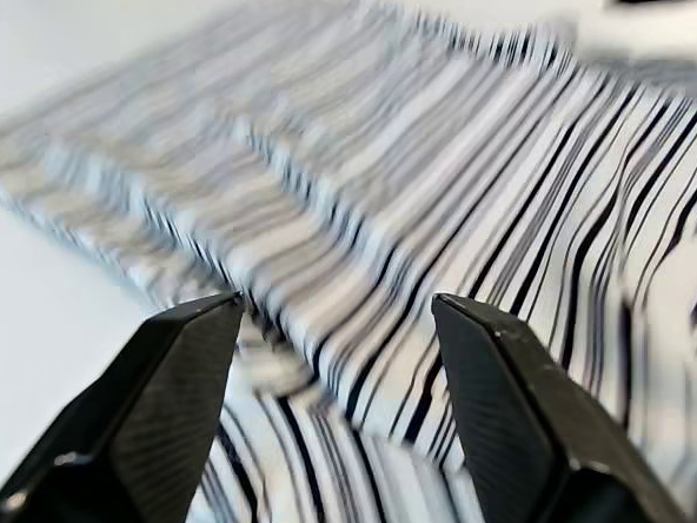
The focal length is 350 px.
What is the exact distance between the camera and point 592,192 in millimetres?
241

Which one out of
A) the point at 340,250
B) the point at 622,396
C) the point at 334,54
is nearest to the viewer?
the point at 622,396

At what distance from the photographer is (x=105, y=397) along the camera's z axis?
55 millimetres

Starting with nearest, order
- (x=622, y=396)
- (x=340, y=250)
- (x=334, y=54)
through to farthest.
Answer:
(x=622, y=396)
(x=340, y=250)
(x=334, y=54)

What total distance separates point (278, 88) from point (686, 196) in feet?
1.025

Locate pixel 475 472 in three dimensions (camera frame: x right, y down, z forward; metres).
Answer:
(0.026, 0.044, 0.071)

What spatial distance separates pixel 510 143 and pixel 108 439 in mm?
299

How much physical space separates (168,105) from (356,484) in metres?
0.310

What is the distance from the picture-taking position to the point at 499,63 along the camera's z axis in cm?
34.2

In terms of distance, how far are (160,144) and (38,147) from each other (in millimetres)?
91

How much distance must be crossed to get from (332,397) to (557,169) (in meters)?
0.223

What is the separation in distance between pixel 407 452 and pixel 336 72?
0.319 metres

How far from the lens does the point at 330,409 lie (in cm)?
16.1

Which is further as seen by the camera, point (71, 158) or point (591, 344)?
point (71, 158)

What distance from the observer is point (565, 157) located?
26.5 cm

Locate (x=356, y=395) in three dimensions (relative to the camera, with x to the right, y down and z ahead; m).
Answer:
(0.004, 0.063, 0.163)

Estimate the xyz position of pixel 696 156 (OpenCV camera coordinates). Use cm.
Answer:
(24.9, -7.5, 25.8)

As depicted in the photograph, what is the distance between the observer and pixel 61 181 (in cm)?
25.2

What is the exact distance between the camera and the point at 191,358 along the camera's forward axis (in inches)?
2.80

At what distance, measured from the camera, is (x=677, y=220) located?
0.723 feet

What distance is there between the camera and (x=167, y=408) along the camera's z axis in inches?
2.44

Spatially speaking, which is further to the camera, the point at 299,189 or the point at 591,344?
the point at 299,189

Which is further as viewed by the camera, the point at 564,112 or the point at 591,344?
the point at 564,112
